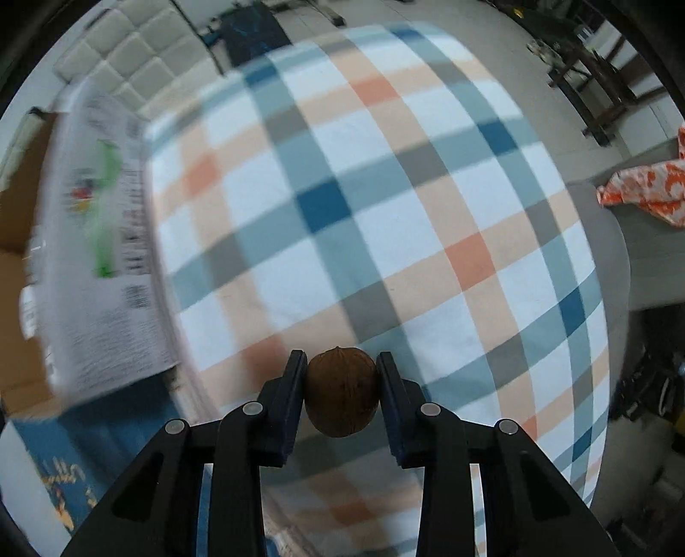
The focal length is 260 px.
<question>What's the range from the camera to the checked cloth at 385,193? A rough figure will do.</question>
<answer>15 cm.</answer>
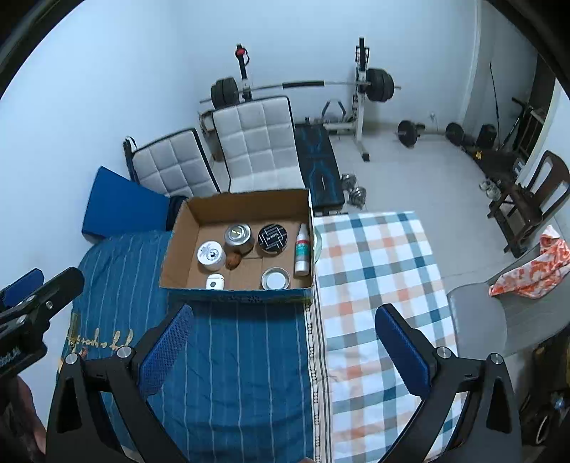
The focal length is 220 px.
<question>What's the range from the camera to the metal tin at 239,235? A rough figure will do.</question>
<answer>51 cm.</answer>
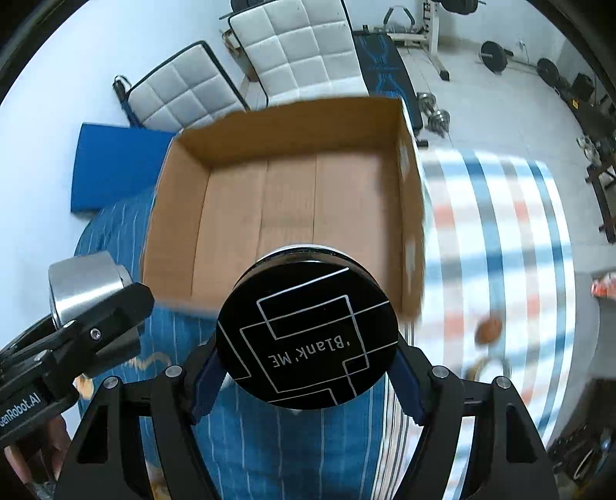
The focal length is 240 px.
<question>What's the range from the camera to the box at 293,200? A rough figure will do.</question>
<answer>32 cm.</answer>
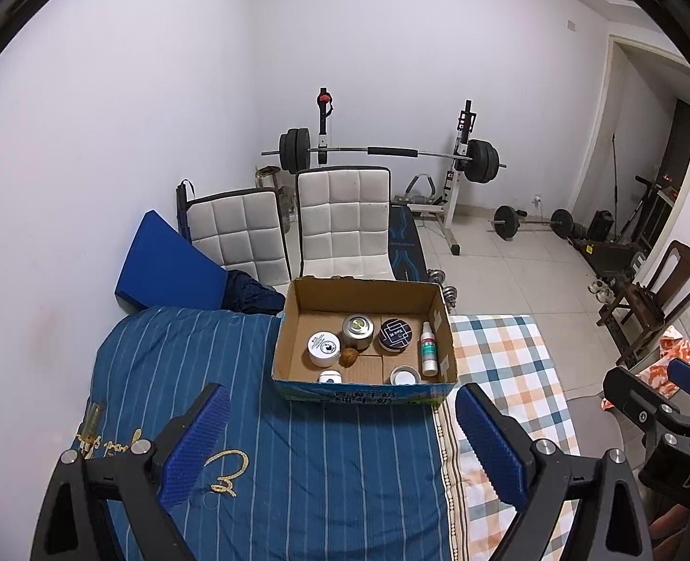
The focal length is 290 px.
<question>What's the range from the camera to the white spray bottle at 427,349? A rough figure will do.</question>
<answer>58 cm.</answer>
